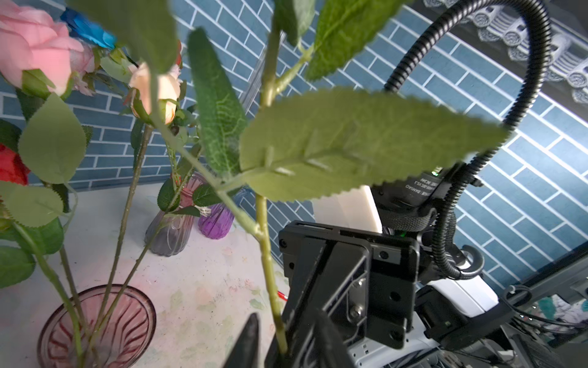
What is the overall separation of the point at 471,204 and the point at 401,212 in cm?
60.7

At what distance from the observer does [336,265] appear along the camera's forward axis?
0.118m

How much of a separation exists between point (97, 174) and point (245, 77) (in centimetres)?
54.7

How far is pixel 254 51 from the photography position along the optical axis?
708 millimetres

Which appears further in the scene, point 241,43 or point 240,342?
point 241,43

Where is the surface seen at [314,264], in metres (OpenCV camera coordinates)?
(0.017, 0.035, 0.123)

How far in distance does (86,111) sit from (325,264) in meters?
0.625

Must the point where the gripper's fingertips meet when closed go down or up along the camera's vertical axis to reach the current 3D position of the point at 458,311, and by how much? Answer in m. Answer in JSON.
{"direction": "down", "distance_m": 0.099}

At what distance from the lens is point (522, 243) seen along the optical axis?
55.8 cm

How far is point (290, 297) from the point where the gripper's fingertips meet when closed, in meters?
0.019

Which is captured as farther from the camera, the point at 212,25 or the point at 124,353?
the point at 212,25

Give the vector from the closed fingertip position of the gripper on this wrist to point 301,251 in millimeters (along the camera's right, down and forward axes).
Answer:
(11, -21, 39)

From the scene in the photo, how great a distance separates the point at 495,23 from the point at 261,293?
3.008 ft

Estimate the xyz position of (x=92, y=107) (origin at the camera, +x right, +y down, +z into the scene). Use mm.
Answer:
(-440, -200, 469)

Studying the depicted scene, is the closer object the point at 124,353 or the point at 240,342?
the point at 240,342

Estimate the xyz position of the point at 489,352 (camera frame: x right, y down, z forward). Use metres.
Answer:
(0.315, 0.217, 0.317)

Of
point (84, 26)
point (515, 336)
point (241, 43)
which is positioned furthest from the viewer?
point (241, 43)

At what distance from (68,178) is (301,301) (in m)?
0.231

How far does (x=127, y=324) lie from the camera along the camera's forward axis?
26.4 centimetres

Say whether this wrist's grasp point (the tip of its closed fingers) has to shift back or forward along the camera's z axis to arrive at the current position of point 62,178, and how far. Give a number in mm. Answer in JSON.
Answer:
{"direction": "forward", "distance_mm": 88}

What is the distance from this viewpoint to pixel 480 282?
0.277 m

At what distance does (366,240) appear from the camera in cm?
12.6

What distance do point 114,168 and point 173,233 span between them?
0.971 feet

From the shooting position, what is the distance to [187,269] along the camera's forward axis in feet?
1.885

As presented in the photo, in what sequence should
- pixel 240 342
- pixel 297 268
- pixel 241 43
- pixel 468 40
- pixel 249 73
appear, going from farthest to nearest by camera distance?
pixel 249 73, pixel 241 43, pixel 468 40, pixel 297 268, pixel 240 342

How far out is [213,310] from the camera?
53.9cm

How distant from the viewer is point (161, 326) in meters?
0.446
